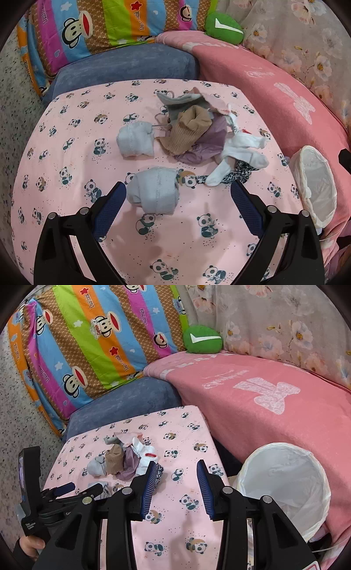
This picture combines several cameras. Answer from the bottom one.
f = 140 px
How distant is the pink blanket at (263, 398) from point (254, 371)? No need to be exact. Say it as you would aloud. Two hundred ninety-two millimetres
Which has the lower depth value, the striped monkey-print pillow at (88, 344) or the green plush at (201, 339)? The striped monkey-print pillow
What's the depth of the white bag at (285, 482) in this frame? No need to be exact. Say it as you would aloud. Two hundred ninety-one millimetres
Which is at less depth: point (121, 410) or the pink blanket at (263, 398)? The pink blanket at (263, 398)
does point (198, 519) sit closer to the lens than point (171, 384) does Yes
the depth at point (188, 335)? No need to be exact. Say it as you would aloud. Nine hundred eighty-four millimetres
